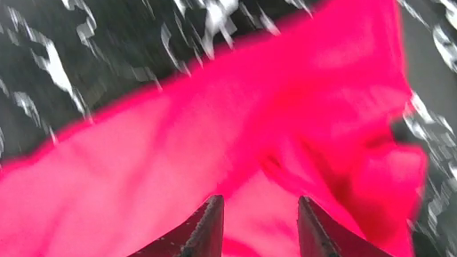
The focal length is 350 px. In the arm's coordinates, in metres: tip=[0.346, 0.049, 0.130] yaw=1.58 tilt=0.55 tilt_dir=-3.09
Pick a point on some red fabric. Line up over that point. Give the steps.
Red fabric: pixel (282, 120)
Spot straight below the gripper: (263, 145)
Offset right in the picture ≈ 0.013 m
Offset up in the picture ≈ 0.017 m
Picture right, in the arm's axes = (cos(yaw), sin(yaw)) = (cos(1.58), sin(1.58)) = (-0.009, 1.000)
Picture up, in the arm's axes = (-sin(yaw), cos(yaw)) = (-1.000, -0.009)
Move = offset right × picture right + offset up × picture up = 0.013 × (-0.009, 1.000) + 0.017 × (-1.000, -0.009) = (-0.017, 0.013) m
New position = tip + move = (0.346, 0.049) + (-0.017, 0.013) = (0.329, 0.062) m
Length of the move = √((-0.017)² + 0.013²) = 0.021 m
Lined up already (within 0.02 m)? 0.021 ≥ 0.02, so no
